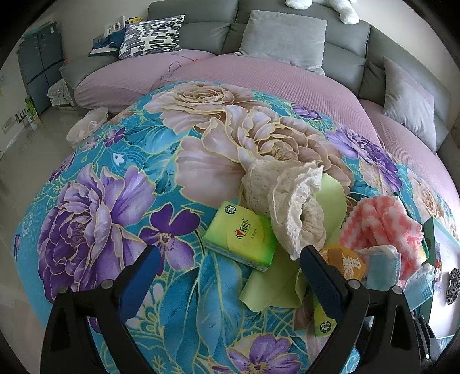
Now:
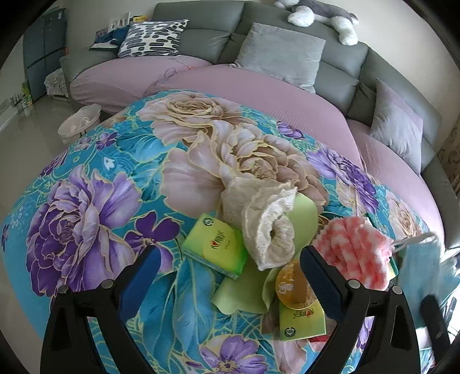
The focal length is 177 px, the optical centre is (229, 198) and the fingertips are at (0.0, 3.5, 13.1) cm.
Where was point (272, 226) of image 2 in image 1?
[302, 209]
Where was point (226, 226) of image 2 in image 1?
[250, 213]
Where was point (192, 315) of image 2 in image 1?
[218, 315]
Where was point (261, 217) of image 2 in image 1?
[290, 200]
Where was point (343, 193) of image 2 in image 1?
[367, 173]
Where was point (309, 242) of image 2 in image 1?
[339, 225]
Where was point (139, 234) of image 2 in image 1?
[154, 230]
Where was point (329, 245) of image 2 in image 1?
[360, 228]
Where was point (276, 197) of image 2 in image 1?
[304, 176]
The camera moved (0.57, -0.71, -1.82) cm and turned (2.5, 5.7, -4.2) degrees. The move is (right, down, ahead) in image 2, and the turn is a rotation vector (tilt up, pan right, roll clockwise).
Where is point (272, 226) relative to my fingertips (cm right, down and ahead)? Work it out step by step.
Same point in image 1: (302, 209)
Lens distortion: small
With the camera's turn undone = (302, 209) rotated by (-2.5, -5.7, 4.2) degrees = (281, 221)
Shift in x = 281 - 272 = 9 px, too small to triangulate
Estimated depth: about 19.2 cm
Right of the camera: about 4.9 cm
Down from the camera: about 3.2 cm
From the fingertips = (right, down, depth) - fingertips = (4.9, 3.2, 19.2) - (0.0, 3.5, 13.1) = (4.9, -0.3, 6.1) cm
Between the fingers? no
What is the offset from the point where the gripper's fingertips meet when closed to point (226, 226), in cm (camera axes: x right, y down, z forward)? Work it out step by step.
Same point in image 1: (250, 213)
Lens distortion: small
With the camera's turn undone = (250, 213) rotated by (-2.5, -5.7, 4.2) degrees = (231, 222)
Shift in x = 231 - 226 = 5 px, too small to triangulate
Estimated depth: about 18.2 cm
Right of the camera = (x - centre x) * depth / focal length = (226 - 229) * 18.2 / 177 = -0.3 cm
Down from the camera = (y - centre y) * depth / focal length = (226 - 198) * 18.2 / 177 = 2.9 cm
From the fingertips = (right, down, depth) - fingertips = (-0.3, 2.9, 18.2) - (0.0, 3.5, 13.1) = (-0.3, -0.6, 5.1) cm
Between the fingers? no
